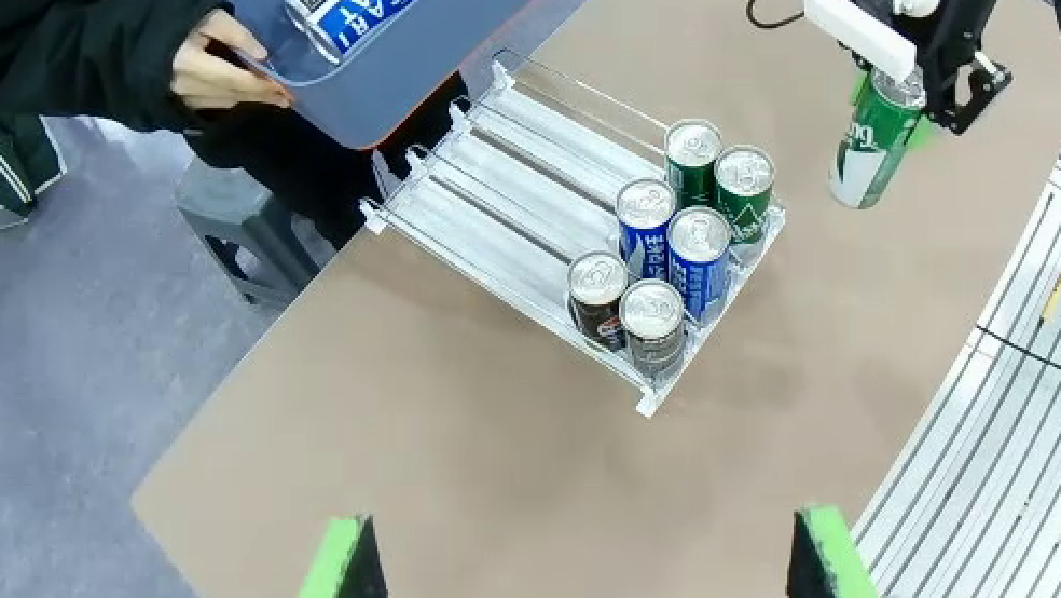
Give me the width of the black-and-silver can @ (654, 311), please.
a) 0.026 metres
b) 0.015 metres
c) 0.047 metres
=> c)
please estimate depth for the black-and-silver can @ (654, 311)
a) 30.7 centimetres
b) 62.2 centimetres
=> b)
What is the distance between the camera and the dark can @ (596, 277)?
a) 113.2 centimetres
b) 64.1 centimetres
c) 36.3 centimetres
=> b)
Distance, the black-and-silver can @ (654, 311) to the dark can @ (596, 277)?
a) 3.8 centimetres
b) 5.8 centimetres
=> b)
